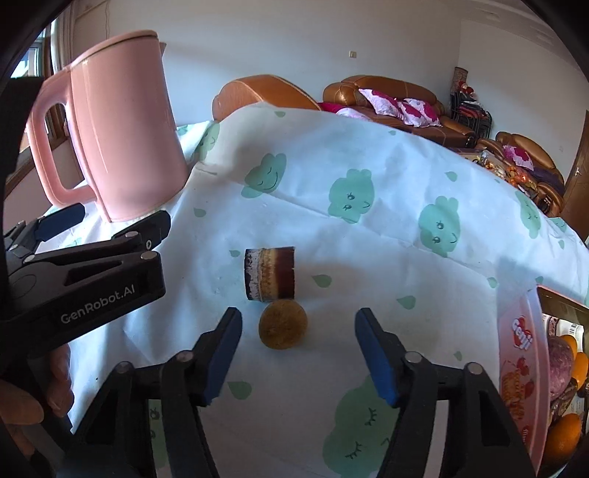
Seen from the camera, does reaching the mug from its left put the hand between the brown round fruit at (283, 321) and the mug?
No
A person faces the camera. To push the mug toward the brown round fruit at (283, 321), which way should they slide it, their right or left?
Left
